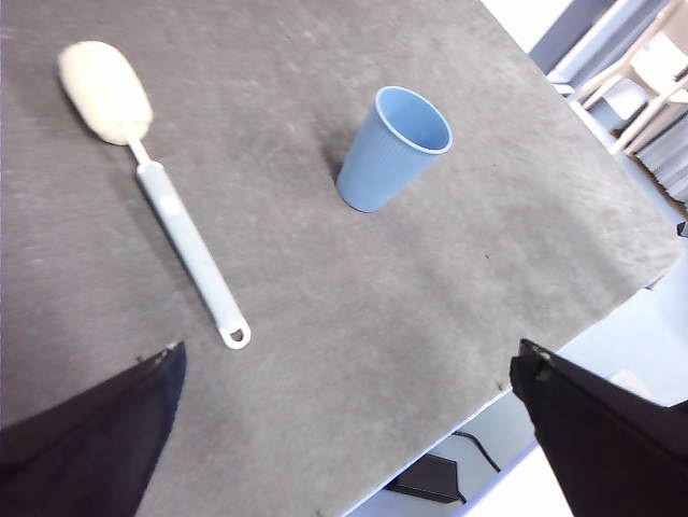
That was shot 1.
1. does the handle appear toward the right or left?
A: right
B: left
B
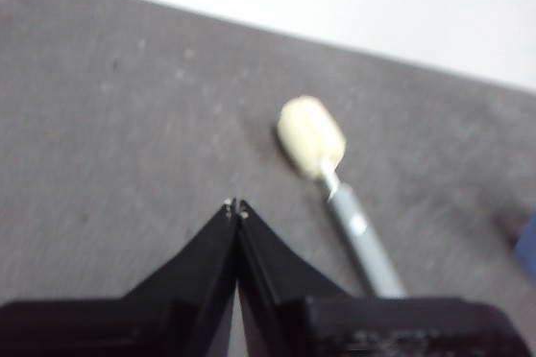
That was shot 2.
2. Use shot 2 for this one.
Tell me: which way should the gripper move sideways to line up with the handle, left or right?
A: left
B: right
B
